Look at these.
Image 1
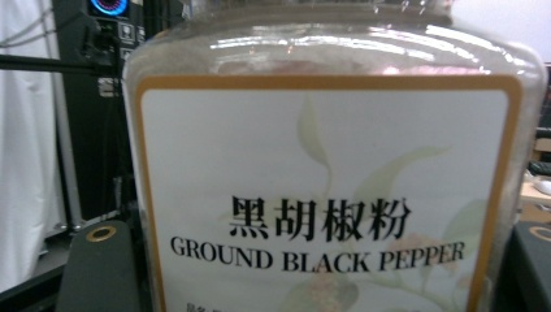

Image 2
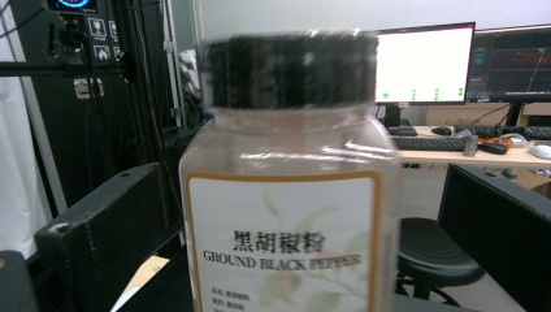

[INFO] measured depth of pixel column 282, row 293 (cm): 8
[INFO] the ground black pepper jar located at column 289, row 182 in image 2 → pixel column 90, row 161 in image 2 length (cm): 196
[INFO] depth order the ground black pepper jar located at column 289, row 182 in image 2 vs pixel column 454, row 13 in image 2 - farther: pixel column 454, row 13 in image 2
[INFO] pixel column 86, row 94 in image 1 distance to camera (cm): 162
